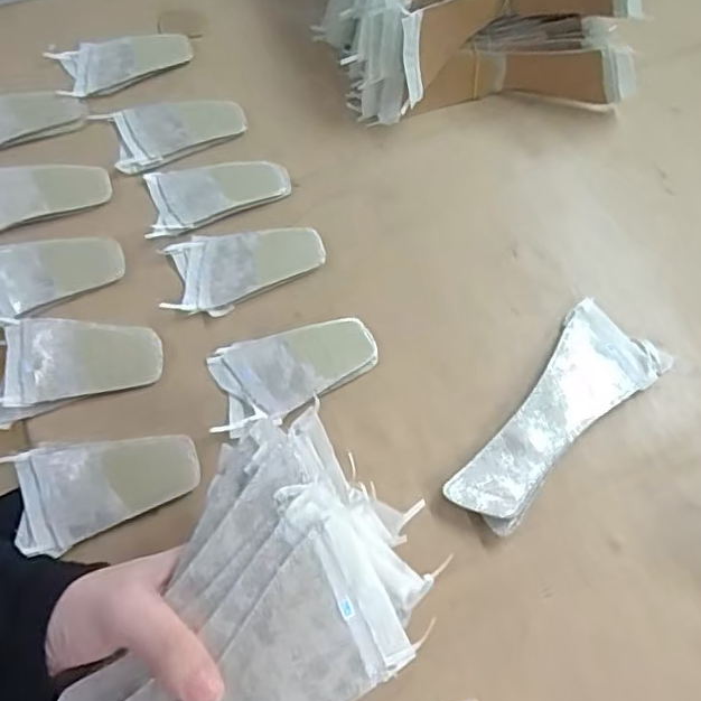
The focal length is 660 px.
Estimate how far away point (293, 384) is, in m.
0.41
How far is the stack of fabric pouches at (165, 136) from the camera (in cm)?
51.2
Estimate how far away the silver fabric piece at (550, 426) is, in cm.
40.7
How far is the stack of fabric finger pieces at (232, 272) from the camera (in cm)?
45.0
